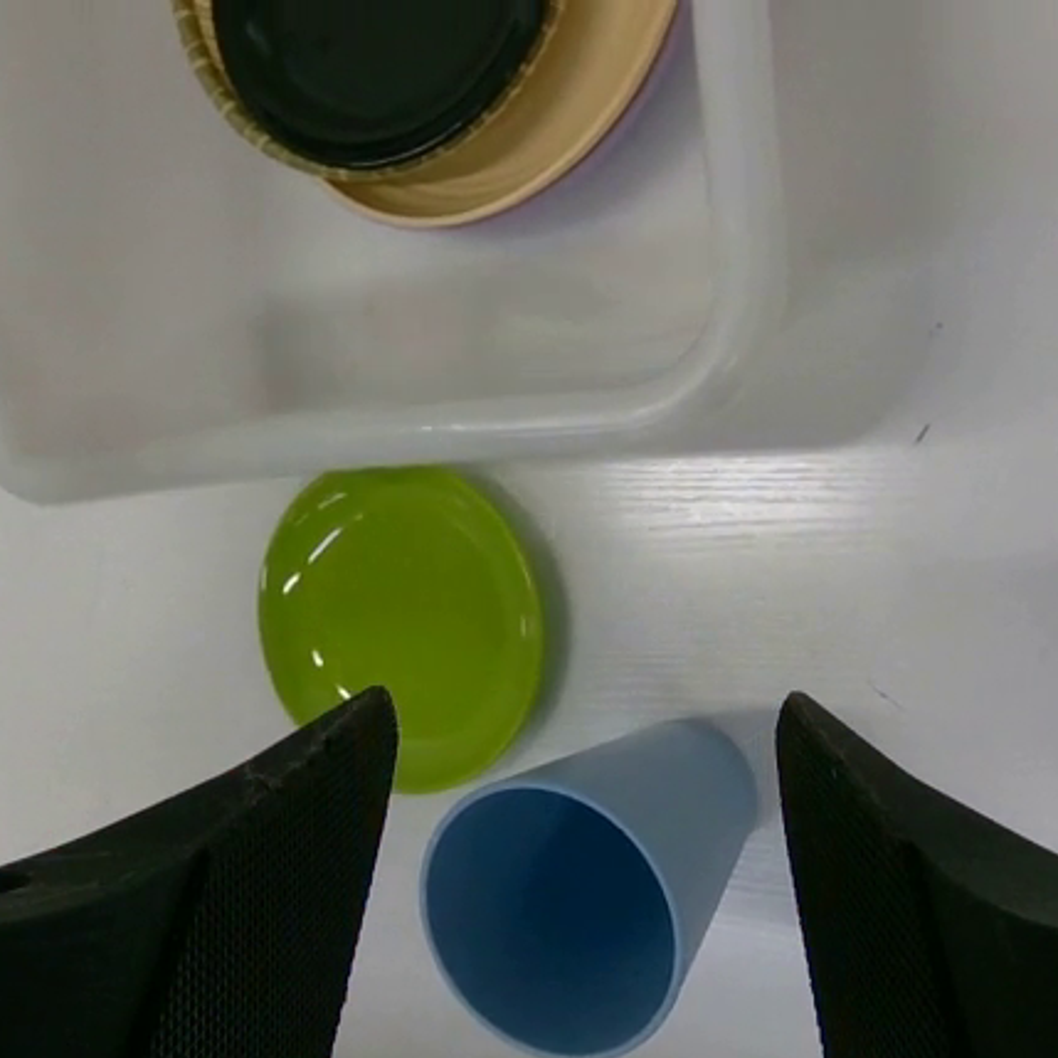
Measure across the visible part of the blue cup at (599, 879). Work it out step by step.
Real size ~ 8.3 cm
Edge pixels: (449, 813), (706, 927)
Size in pixels = sqrt((706 - 449)**2 + (927 - 813)**2) = 281 px
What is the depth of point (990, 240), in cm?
33.0
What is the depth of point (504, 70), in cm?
34.7
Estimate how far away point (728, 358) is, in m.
0.243
